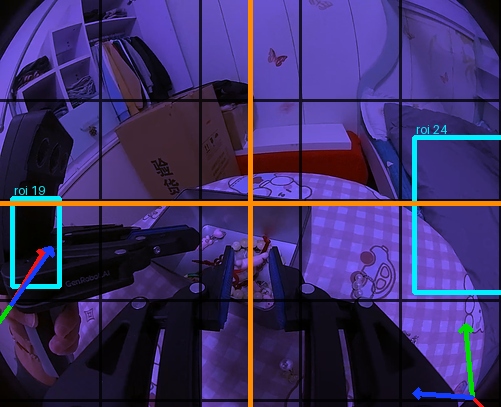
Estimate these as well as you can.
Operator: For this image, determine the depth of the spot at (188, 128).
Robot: approx. 68.3 centimetres
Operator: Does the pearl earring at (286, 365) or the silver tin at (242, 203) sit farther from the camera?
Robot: the silver tin
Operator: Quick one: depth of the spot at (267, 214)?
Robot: approx. 18.5 centimetres
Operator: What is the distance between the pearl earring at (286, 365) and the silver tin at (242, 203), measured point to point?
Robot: approx. 15.7 centimetres
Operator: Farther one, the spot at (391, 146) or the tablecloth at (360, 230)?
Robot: the spot at (391, 146)
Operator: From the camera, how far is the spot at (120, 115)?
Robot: approx. 82.0 centimetres
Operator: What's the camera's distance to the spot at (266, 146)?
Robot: approx. 109.3 centimetres
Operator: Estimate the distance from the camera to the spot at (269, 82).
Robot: approx. 108.0 centimetres
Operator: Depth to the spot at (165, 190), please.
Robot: approx. 95.7 centimetres
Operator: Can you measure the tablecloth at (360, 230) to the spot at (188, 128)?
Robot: approx. 69.1 centimetres
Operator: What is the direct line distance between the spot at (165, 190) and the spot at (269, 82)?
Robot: approx. 93.0 centimetres
